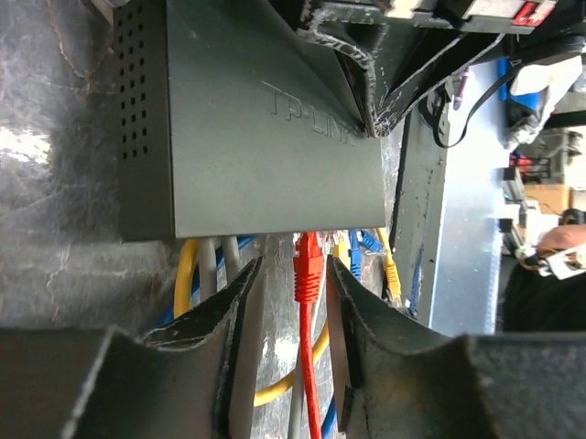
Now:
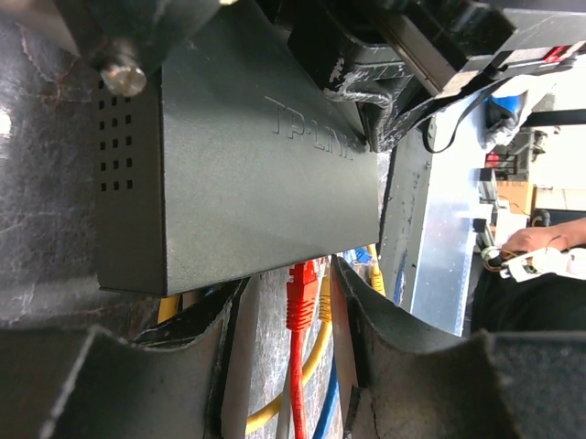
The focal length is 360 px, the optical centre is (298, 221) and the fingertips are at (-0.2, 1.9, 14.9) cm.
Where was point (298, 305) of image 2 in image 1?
[305, 277]
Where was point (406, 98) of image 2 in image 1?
[394, 73]
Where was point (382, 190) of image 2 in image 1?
[393, 184]
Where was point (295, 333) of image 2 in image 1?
[303, 305]
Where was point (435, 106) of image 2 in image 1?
[426, 85]
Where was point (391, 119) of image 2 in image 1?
[382, 96]
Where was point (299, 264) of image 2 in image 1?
[303, 237]
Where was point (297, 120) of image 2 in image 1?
[294, 104]
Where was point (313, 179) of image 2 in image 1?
[312, 158]
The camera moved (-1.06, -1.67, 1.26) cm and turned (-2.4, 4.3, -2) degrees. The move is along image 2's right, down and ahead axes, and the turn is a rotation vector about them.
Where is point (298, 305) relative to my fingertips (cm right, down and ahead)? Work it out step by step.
Match in image 1: (305, 277)
Lens distortion: small
Corrected for the turn = (305, 277) rotated by (2.4, -4.3, 2) degrees = (276, 261)
Parallax in y = 261 - 305 = -44 px
Pixels from centre = 261 - 221 = 40 px
Depth = (focal length * move down - pixels from centre * move ahead) / parallax = (360 * (-1.67) - 40 * 1.26) / (-44) = (-601.2 - 50.4) / (-44) = -651.6 / (-44) = 14.8 cm
Right of the camera = (x - centre x) * depth / focal length = (298 - 298) * 14.8 / 360 = 0.0 cm
Down from the camera = (y - centre y) * depth / focal length = (305 - 221) * 14.8 / 360 = 3.5 cm
Offset = (right, down, depth) - fingertips = (0.0, 3.5, 14.8) - (-0.2, 1.9, 14.9) = (0.2, 1.6, -0.1) cm
Is that point where the fingertips would close? yes
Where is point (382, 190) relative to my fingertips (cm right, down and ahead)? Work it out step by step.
Match in image 1: (393, 184)
Lens distortion: small
Corrected for the turn = (393, 184) rotated by (2.4, -4.3, 2) degrees = (366, 172)
Parallax in y = 172 - 190 = -18 px
Pixels from centre = 172 - 221 = -49 px
Depth = (focal length * move down - pixels from centre * move ahead) / parallax = (360 * (-1.67) - (-49) * 1.26) / (-18) = (-601.2 - (-61.74)) / (-18) = -539.46 / (-18) = 30.0 cm
Right of the camera = (x - centre x) * depth / focal length = (382 - 298) * 30.0 / 360 = 7.0 cm
Down from the camera = (y - centre y) * depth / focal length = (190 - 221) * 30.0 / 360 = -2.6 cm
Offset = (right, down, depth) - fingertips = (7.0, -2.6, 30.0) - (-0.2, 1.9, 14.9) = (7.2, -4.5, 15.1) cm
Is that point where the fingertips would close? no
